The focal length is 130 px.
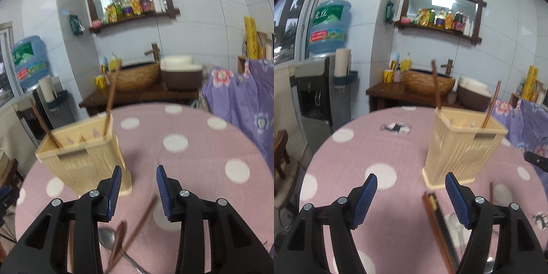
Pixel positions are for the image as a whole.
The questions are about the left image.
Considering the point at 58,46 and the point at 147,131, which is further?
the point at 58,46

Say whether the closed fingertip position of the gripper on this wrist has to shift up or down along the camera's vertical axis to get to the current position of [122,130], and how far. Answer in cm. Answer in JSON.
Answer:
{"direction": "up", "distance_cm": 6.1}

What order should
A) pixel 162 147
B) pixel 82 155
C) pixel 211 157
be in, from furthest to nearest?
pixel 162 147 > pixel 211 157 > pixel 82 155

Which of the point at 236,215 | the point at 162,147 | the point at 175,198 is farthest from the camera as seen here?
the point at 162,147

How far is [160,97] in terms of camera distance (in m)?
0.688

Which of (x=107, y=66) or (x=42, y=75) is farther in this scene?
(x=107, y=66)

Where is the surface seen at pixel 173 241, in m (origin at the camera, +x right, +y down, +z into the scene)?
(0.061, 0.181, 0.162)

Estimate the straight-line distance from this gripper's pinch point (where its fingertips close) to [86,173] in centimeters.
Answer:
11.8

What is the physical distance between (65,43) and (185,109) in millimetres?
889

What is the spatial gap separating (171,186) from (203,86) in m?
0.705

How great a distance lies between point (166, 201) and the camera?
0.077 m

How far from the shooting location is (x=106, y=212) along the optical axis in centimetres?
6.6

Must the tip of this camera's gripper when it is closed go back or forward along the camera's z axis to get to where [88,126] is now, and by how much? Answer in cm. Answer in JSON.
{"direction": "forward", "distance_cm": 9.5}

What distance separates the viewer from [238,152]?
27.0cm

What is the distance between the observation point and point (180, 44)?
817 millimetres

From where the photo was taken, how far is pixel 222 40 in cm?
66.3

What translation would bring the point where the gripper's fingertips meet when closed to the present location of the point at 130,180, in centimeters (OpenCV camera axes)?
(-1.7, 6.2, 14.9)

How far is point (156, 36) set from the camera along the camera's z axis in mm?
813

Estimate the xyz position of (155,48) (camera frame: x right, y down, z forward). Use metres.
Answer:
(0.140, -0.675, 0.819)

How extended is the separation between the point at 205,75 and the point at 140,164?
704 millimetres

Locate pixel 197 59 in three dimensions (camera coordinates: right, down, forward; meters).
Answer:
(0.506, -0.646, 0.857)

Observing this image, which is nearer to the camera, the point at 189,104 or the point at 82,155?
the point at 82,155

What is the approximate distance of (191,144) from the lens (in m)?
0.338

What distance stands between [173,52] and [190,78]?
511 millimetres

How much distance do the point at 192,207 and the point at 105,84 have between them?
1133 millimetres

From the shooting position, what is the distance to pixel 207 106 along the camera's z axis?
62.9cm

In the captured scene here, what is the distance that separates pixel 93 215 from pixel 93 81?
1133 millimetres
